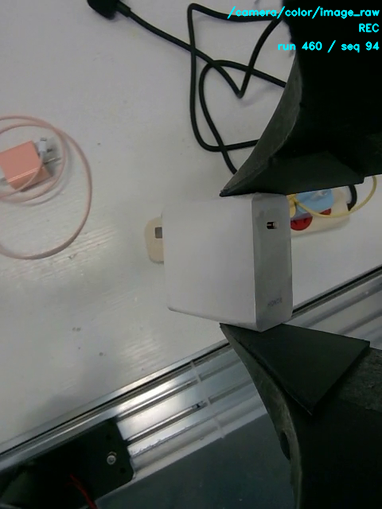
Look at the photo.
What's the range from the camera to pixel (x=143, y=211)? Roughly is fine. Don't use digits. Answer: fifteen inches
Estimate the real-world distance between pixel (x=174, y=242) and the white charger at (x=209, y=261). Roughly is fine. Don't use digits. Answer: one inch
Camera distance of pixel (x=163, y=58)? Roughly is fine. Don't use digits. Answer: sixteen inches
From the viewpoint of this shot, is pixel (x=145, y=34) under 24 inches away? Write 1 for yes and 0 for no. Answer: 1
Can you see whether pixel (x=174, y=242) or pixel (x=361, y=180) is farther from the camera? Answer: pixel (x=174, y=242)
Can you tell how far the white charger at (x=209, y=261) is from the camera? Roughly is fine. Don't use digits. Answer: five inches
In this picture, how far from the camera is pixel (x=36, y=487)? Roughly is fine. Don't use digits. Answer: twelve inches
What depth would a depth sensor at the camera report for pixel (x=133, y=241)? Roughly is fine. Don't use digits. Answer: fifteen inches
